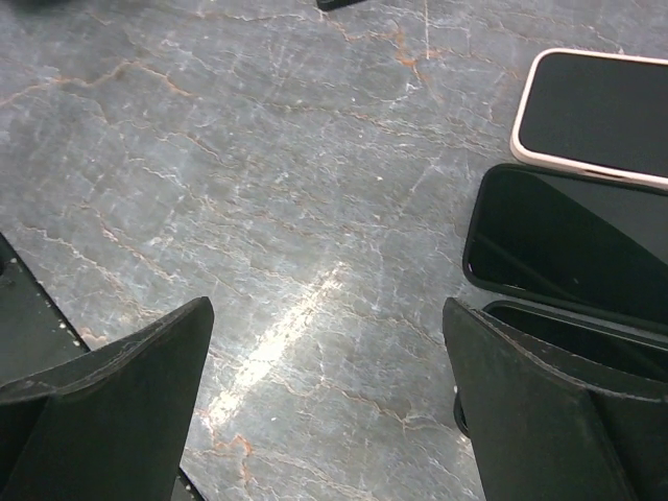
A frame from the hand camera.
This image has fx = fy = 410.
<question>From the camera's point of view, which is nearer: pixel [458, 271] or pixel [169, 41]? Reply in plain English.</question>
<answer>The closer one is pixel [458, 271].</answer>
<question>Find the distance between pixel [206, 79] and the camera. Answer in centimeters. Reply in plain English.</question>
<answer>Roughly 31.6 cm.</answer>
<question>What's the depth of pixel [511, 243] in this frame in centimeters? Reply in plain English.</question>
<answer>22.7 cm or so.</answer>
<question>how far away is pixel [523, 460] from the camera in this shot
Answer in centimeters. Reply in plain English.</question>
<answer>Estimated at 8.9 cm.</answer>
